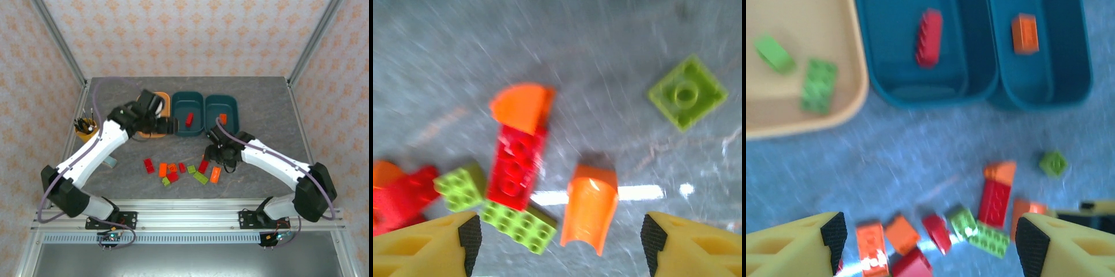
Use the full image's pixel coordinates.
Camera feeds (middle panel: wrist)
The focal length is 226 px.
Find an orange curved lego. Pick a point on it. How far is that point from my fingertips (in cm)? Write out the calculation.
Where the fingertips would meet: pixel (561, 221), depth ~ 9.3 cm
Orange curved lego: pixel (591, 207), depth ~ 15.7 cm
Ahead = object depth - fingertip depth = 15.7 - 9.3 = 6.4 cm
Right of the fingertips ~ 2.1 cm
Down from the fingertips ~ 1.5 cm
Total distance = sqrt(ahead**2 + right**2 + down**2) = sqrt(6.4**2 + 2.1**2 + 1.5**2) = 6.9 cm
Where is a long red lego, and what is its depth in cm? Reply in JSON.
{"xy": [515, 173], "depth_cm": 16.8}
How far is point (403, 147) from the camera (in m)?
0.209
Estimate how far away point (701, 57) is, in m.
0.147
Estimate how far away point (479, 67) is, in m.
0.178
